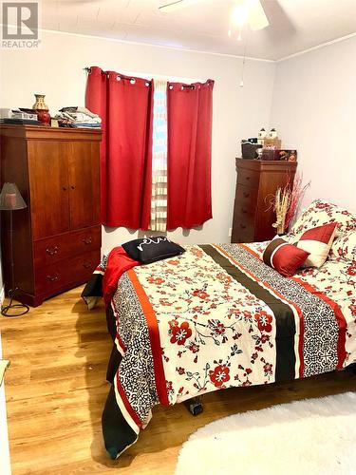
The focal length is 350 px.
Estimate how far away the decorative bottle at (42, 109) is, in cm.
291.8
